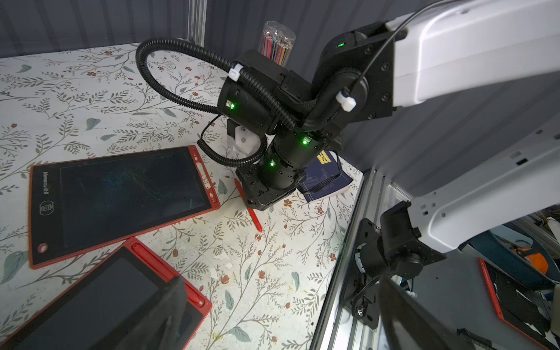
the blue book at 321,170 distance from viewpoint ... 48 cm
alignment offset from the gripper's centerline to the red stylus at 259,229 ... left 4 cm and down 15 cm
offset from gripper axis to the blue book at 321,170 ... right 10 cm and down 12 cm
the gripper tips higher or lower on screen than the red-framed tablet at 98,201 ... lower
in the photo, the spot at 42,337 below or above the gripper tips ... below
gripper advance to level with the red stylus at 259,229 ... 21 cm
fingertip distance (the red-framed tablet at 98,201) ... 32 cm
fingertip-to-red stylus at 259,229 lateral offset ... left 4 cm
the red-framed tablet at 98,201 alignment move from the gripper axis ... left 26 cm and down 7 cm
